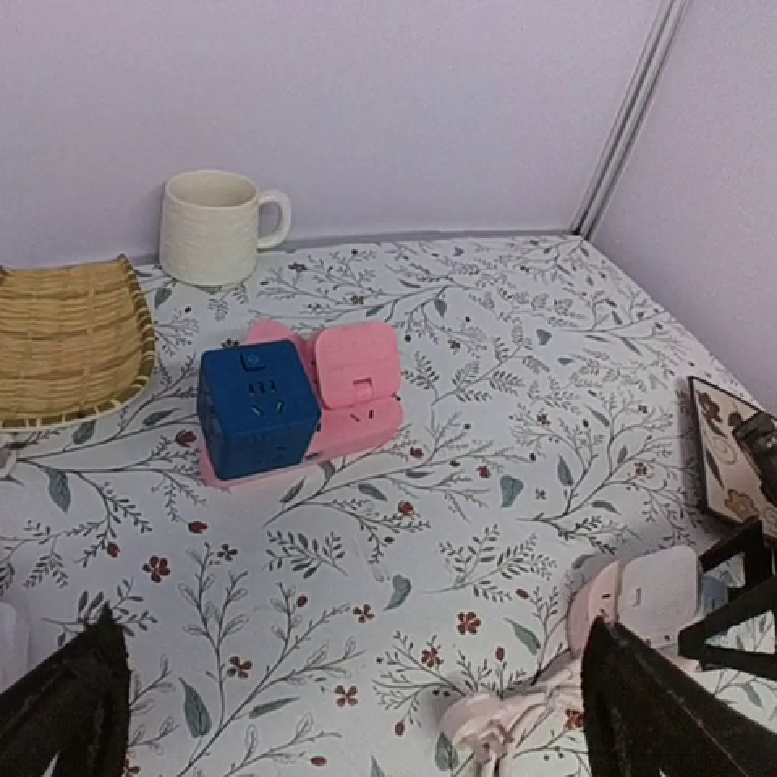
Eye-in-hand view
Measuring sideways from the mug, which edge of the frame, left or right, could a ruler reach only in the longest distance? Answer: right
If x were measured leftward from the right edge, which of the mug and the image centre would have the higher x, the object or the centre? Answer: the object
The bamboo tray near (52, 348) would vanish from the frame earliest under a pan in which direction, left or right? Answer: right
